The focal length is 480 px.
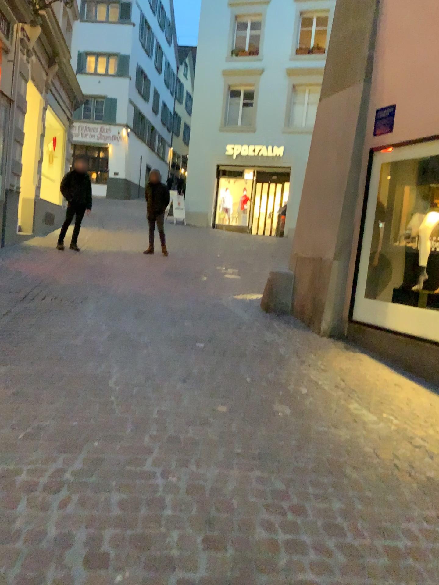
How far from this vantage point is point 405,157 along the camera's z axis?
15.1 ft

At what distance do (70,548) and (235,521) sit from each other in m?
0.66

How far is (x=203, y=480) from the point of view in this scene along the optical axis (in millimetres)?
2240

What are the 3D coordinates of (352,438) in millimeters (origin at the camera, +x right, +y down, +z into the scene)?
(820, 939, 2977)

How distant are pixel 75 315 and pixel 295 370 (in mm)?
2205

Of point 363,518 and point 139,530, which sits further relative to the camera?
point 363,518

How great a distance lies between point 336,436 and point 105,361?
174 centimetres

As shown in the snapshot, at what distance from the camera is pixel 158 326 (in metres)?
4.75

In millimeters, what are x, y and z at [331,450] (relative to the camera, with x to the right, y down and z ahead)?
(647, 942, 2779)

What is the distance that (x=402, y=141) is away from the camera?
15.0ft

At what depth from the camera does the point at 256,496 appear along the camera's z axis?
2.20m

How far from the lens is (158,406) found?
2.97 m

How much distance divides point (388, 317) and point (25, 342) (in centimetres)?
326

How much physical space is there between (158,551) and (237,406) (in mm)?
1473

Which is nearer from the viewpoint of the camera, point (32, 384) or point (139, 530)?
point (139, 530)

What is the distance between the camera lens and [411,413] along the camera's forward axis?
3.54 meters

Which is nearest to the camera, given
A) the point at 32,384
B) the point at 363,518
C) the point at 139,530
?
the point at 139,530

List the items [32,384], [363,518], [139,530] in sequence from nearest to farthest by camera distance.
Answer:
[139,530] < [363,518] < [32,384]

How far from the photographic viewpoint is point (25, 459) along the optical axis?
2.21 metres

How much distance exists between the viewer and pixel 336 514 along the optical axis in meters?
2.19

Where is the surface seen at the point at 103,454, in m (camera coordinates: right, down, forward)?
(-0.56, 0.81, 2.33)

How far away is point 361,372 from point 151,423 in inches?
89.6
